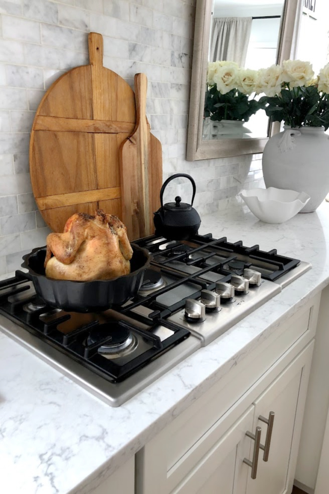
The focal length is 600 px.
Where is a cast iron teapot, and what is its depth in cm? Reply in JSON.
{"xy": [176, 215], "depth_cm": 170.9}
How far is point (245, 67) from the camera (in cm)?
214.9
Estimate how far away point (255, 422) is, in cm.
148.0
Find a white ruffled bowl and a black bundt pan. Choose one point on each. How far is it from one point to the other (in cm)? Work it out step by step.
White ruffled bowl: pixel (274, 203), depth ≈ 202.7 cm
Black bundt pan: pixel (85, 290), depth ≈ 123.3 cm
Offset in the image plane ≈ 58.1 cm
Depth offset = 202.7 − 123.3 = 79.4 cm
Total distance = √(offset in the image plane² + depth offset²) = √(58.1² + 79.4²) = 98.4 cm
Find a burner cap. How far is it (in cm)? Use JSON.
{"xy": [116, 340], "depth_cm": 123.7}
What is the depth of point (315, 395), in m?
1.824
